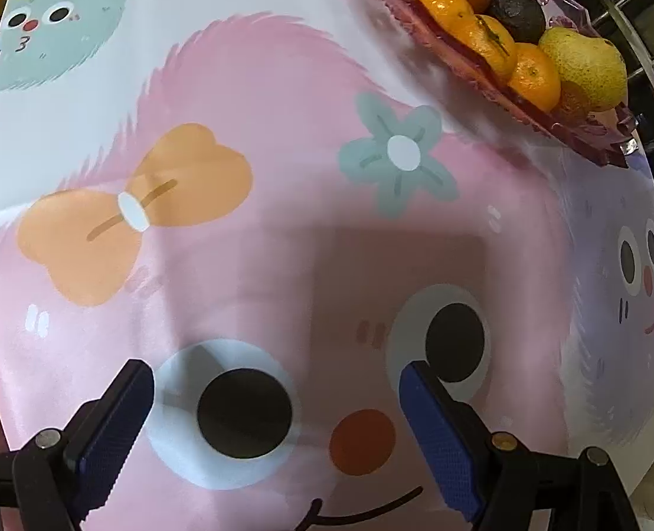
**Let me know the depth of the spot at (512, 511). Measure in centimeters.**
5.0 centimeters

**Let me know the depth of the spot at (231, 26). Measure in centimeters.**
16.7 centimeters

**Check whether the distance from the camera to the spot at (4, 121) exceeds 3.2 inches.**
yes

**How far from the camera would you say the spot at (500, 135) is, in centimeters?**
21.7 centimeters

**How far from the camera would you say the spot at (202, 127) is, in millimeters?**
154 millimeters

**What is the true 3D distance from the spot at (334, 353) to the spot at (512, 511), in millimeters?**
113 millimeters

